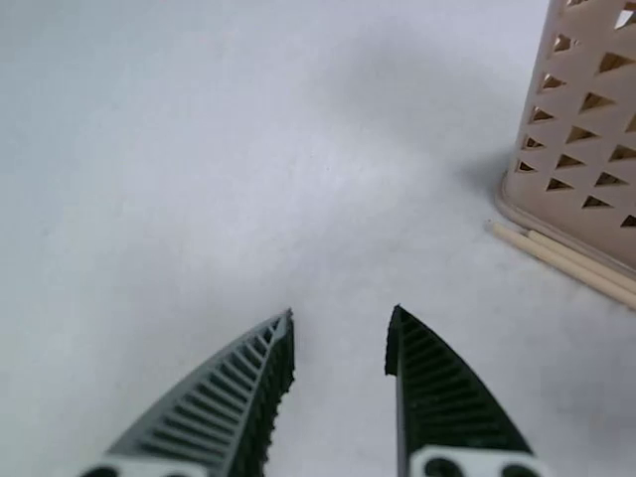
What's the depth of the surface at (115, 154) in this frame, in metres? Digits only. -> 0.318
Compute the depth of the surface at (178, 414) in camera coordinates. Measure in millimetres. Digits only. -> 88
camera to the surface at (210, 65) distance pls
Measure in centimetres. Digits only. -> 33.8
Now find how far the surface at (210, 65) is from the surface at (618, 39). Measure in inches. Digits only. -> 10.9
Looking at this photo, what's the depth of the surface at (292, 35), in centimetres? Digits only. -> 33.0
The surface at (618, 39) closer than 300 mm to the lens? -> Yes
